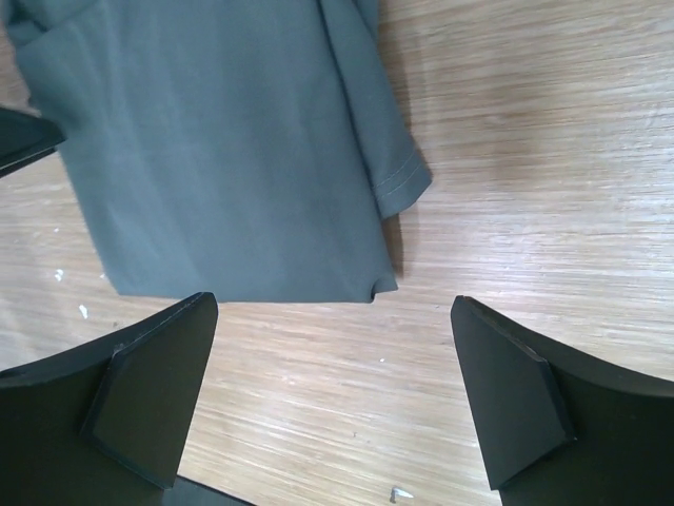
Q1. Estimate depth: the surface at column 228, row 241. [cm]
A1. 23.9

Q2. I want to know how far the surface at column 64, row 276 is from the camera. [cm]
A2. 39.9

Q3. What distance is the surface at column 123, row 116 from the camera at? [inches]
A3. 9.5

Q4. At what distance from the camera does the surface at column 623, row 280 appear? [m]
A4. 0.186

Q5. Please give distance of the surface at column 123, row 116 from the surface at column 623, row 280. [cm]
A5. 27.9

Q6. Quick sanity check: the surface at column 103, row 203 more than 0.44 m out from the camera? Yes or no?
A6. No.

